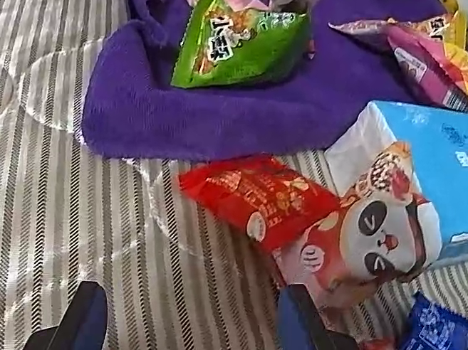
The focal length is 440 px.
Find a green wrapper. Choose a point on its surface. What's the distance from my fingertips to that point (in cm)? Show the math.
Where the fingertips would meet: pixel (191, 296), depth ≈ 13.1 cm
Green wrapper: pixel (229, 46), depth ≈ 24.8 cm
Ahead = object depth - fingertip depth = 24.8 - 13.1 = 11.7 cm
Right of the fingertips ≈ 2.2 cm
Down from the fingertips ≈ -11.5 cm
Distance = √(ahead² + right² + down²) = √(11.7² + 2.2² + (-11.5)²) = 16.6 cm
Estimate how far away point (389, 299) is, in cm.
21.7
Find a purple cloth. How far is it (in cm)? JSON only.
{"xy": [134, 114], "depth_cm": 21.0}
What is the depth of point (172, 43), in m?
0.281
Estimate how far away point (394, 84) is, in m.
0.326
